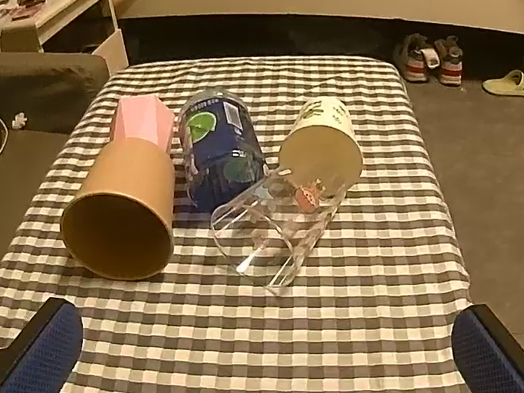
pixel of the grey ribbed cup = Can't see any grey ribbed cup.
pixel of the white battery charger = Not in this picture.
camera depth of the pink cup = 15.9 inches.
